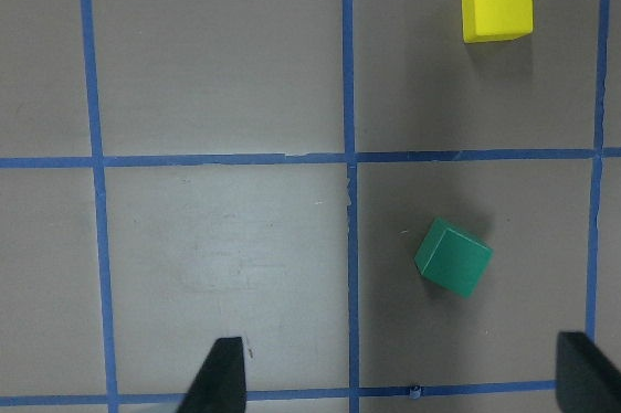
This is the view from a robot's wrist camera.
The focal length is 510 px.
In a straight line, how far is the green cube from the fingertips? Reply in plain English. 12.0in in a straight line.
